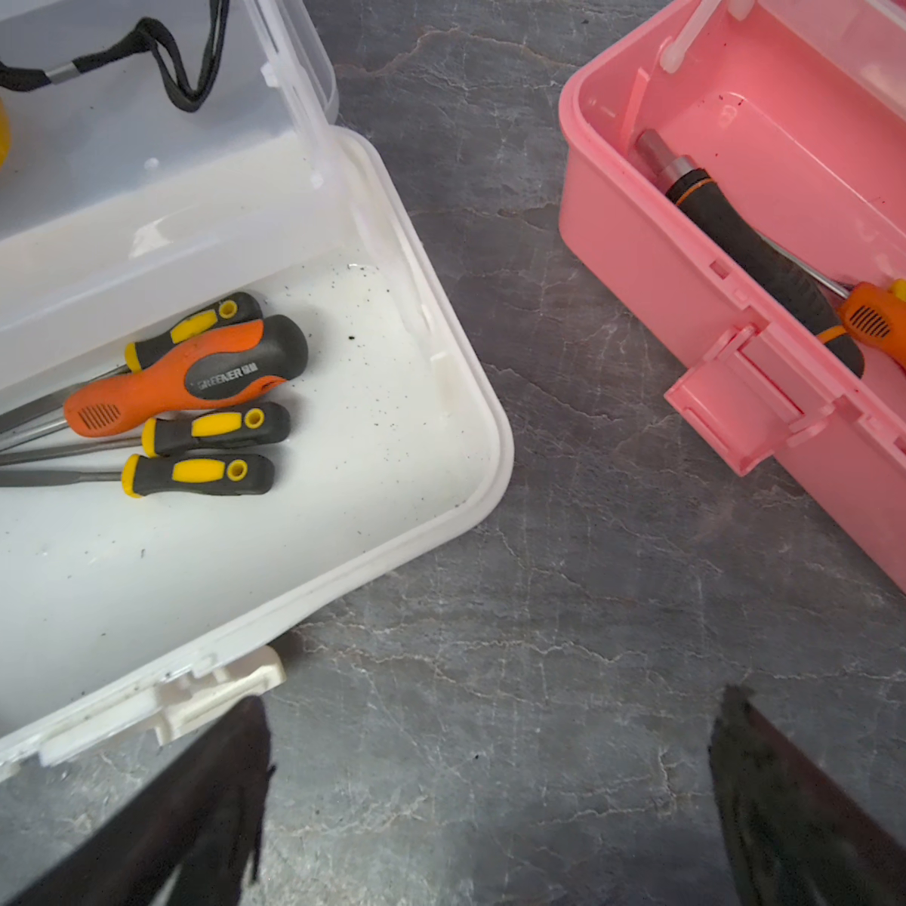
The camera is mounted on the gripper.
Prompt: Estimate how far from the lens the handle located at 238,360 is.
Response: 8.3 inches

